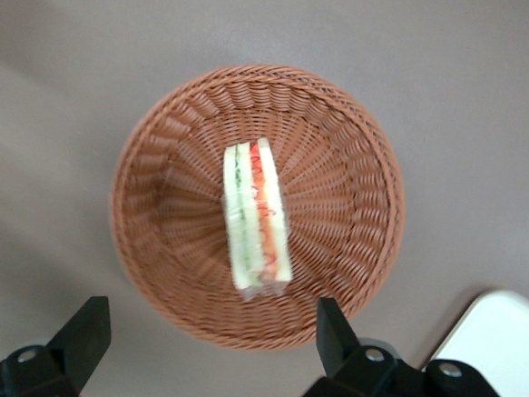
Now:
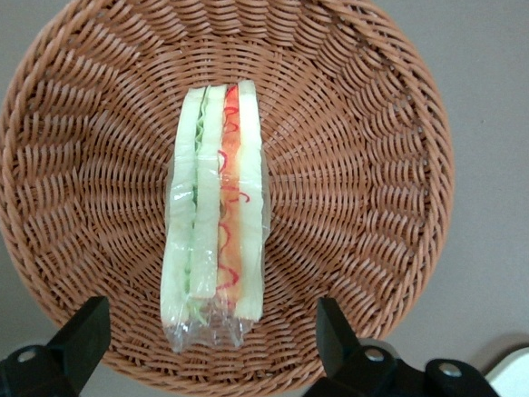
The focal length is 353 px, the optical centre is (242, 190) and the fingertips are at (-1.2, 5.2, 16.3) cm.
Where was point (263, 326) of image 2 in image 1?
[293, 299]
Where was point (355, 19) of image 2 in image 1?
[324, 96]
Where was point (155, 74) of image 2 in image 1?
[202, 140]
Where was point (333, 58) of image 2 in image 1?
[315, 115]
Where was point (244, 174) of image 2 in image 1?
[270, 198]
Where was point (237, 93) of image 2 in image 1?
[257, 147]
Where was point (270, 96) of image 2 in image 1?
[278, 144]
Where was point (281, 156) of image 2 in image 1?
[291, 182]
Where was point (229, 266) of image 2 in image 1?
[269, 252]
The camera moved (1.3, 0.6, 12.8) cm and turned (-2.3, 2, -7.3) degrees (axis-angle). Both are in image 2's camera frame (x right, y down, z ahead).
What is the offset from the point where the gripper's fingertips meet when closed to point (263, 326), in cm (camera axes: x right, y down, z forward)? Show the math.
Same point in image 1: (293, 299)
Lens distortion: small
Corrected for the turn = (293, 299) rotated by (2.3, -2, 7.3) degrees = (267, 288)
Shift in y = 288 - 326 = -38 px
Pixels from centre = 288 - 190 = 98 px
Depth = (focal length * move down - pixels from centre * move ahead) / shift = (353 * 0.6 - 98 * 12.8) / (-38) = (211.8 - 1254.4) / (-38) = -1042.6 / (-38) = 27.4 cm
Right of the camera = (x - centre x) * depth / focal length = (263 - 242) * 27.4 / 353 = 1.6 cm
Down from the camera = (y - centre y) * depth / focal length = (326 - 190) * 27.4 / 353 = 10.6 cm
Offset = (right, down, depth) - fingertips = (1.6, 10.6, 27.4) - (-1.2, 5.2, 16.3) = (2.8, 5.4, 11.1) cm
Between the fingers? no
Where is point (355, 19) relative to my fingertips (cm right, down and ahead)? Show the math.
Same point in image 1: (324, 96)
Lens distortion: small
Corrected for the turn = (324, 96) rotated by (2.3, -2, 7.3) degrees = (324, 92)
Shift in y = 92 - 19 = 73 px
Pixels from centre = 92 - 190 = -98 px
Depth = (focal length * move down - pixels from centre * move ahead) / shift = (353 * 0.6 - (-98) * 12.8) / 73 = (211.8 - (-1254.4)) / 73 = 1466.2 / 73 = 20.1 cm
Right of the camera = (x - centre x) * depth / focal length = (355 - 242) * 20.1 / 353 = 6.4 cm
Down from the camera = (y - centre y) * depth / focal length = (19 - 190) * 20.1 / 353 = -9.7 cm
Offset = (right, down, depth) - fingertips = (6.4, -9.7, 20.1) - (-1.2, 5.2, 16.3) = (7.6, -14.9, 3.8) cm
Between the fingers? no
